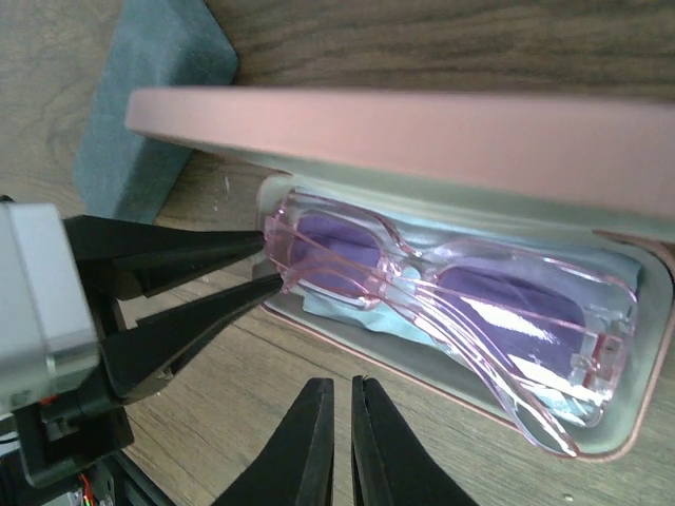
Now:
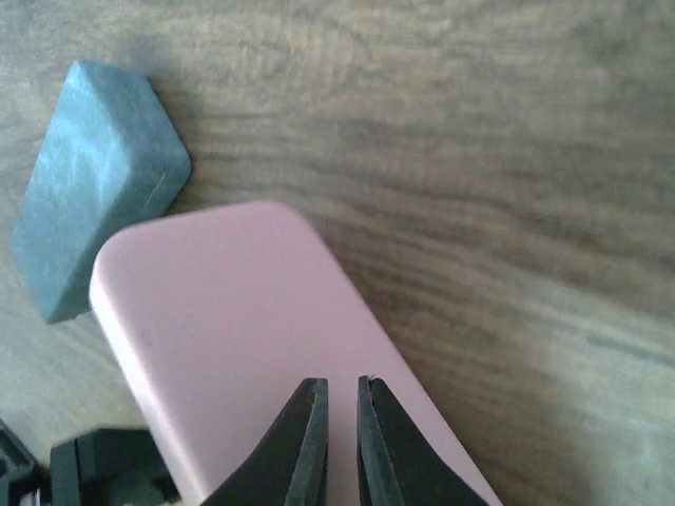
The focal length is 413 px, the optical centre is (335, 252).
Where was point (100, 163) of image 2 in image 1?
[157, 55]
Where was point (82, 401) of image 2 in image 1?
hidden
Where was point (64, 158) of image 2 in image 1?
[125, 64]
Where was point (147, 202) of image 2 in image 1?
hidden
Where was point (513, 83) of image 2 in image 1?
out of view
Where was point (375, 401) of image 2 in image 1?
on the gripper
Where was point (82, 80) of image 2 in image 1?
out of view
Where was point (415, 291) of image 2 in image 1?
hidden
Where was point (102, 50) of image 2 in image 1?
out of view
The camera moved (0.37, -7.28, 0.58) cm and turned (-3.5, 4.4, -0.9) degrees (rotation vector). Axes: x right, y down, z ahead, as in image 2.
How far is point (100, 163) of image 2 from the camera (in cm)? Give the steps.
In image 1: (157, 55)
Lens distortion: small
With the camera's turn undone = (157, 55) rotated by (3.5, -4.4, 0.9) degrees = (115, 12)
Parallax in y = 12 - 163 = -151 px
Pixels from centre = 12 - 252 = -240 px
Depth = (focal length * move down - pixels from centre * move ahead) / parallax = (413 * (-7.28) - (-240) * 0.58) / (-151) = (-3006.64 - (-139.2)) / (-151) = -2867.44 / (-151) = 19.0 cm
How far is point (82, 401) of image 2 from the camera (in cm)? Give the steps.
In image 1: hidden, so can't triangulate
Estimated depth ~ 32.9 cm
